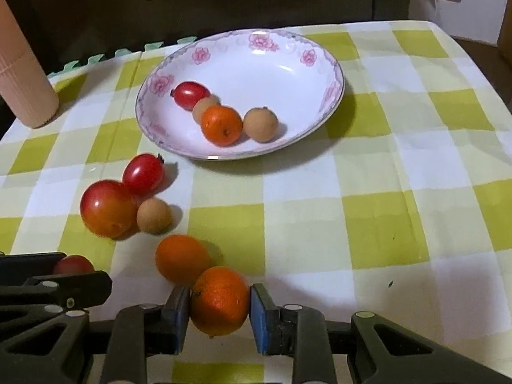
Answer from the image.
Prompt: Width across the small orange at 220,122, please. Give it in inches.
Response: 1.3 inches.

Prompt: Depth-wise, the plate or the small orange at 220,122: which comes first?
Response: The small orange.

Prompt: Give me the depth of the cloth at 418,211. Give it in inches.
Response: 8.1 inches.

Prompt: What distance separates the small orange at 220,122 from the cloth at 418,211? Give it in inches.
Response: 6.3 inches.

